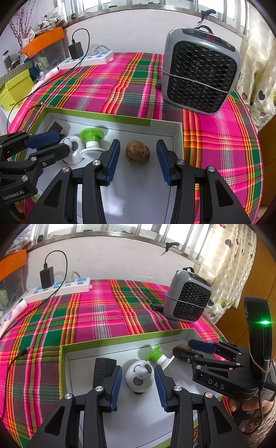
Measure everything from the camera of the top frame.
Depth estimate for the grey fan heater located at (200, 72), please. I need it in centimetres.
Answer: 11.3cm
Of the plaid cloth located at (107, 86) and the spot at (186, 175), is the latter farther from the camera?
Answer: no
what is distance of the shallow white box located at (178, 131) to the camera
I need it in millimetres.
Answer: 121mm
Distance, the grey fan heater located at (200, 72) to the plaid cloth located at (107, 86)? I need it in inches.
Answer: 7.4in
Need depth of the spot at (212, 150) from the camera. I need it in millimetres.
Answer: 126mm
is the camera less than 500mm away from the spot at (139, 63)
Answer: yes
